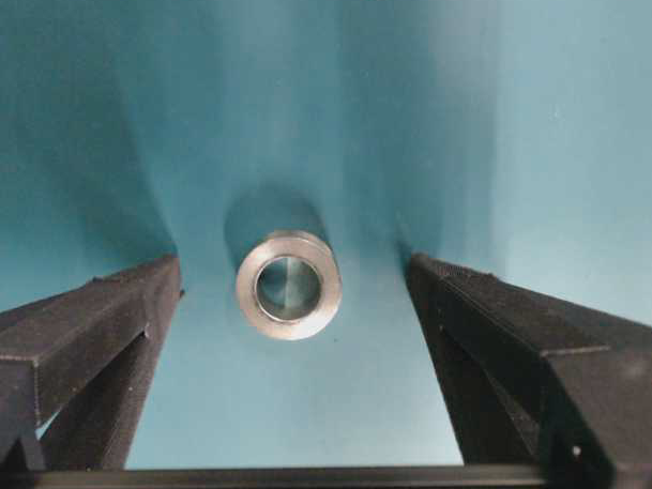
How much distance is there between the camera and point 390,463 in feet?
0.561

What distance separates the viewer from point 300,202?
15.7cm

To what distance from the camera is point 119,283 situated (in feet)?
0.446

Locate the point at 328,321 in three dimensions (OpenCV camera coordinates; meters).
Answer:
(0.000, 0.018, 0.156)

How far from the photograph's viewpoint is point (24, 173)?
0.154 m

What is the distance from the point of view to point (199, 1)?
0.147m

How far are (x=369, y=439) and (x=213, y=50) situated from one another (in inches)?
3.93

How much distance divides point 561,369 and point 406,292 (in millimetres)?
70

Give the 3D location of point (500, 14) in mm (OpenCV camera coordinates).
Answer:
(38, -50, 148)

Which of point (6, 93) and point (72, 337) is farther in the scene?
point (6, 93)

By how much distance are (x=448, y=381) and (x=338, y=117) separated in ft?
0.203

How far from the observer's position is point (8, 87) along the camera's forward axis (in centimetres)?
15.1

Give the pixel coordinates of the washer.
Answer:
(288,285)

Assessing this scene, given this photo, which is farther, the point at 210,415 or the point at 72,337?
the point at 210,415

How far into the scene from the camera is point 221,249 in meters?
0.159

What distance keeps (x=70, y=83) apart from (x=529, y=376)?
115mm

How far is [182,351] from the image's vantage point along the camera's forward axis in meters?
0.164
